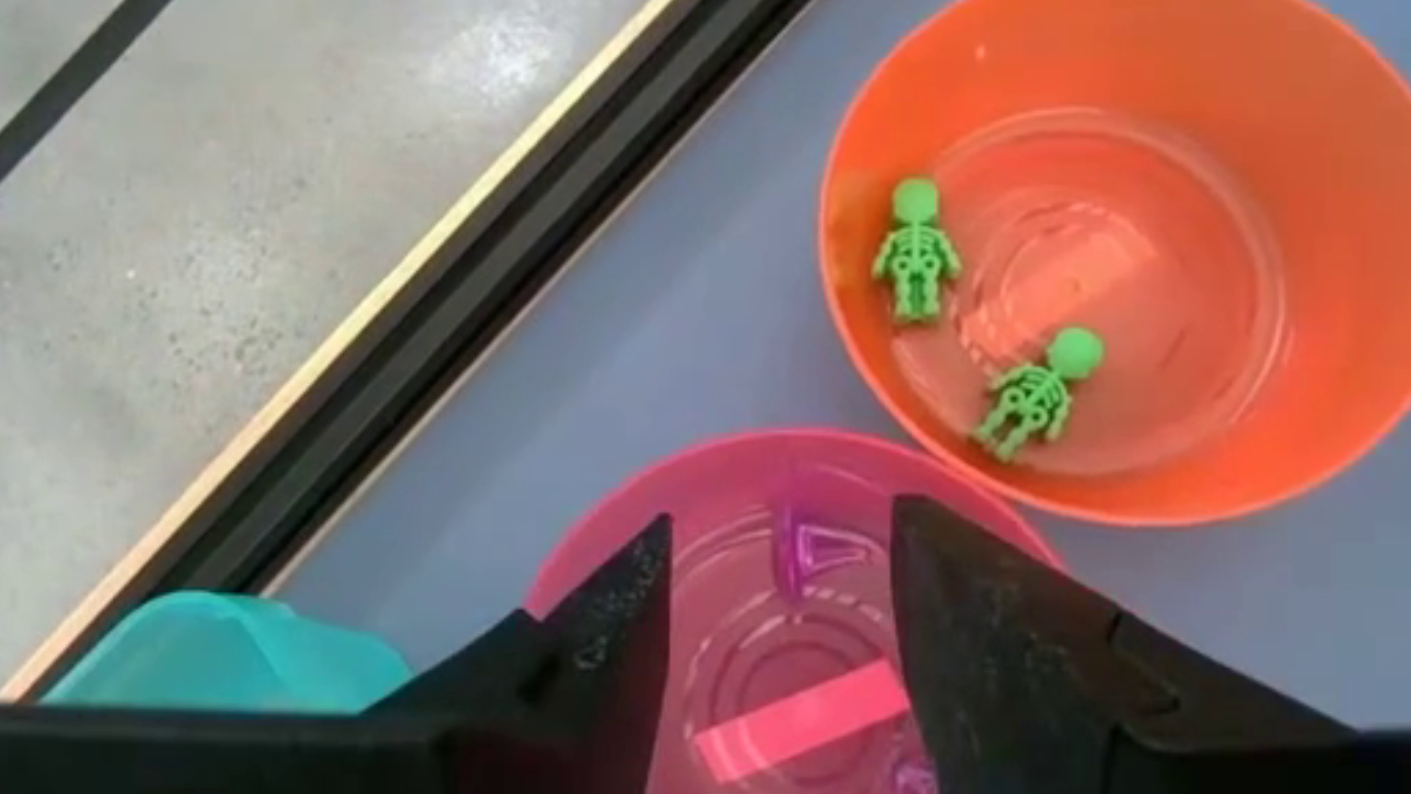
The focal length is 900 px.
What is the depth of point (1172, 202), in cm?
21.3
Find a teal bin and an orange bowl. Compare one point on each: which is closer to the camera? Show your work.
Teal bin: at (208, 652), depth ≈ 17.4 cm
Orange bowl: at (1175, 141), depth ≈ 21.3 cm
Compare the depths: 17.4 < 21.3
Closer to the camera: teal bin
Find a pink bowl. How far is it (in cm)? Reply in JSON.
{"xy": [775, 497], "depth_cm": 19.9}
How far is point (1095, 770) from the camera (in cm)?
6.2
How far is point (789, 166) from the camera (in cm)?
23.7
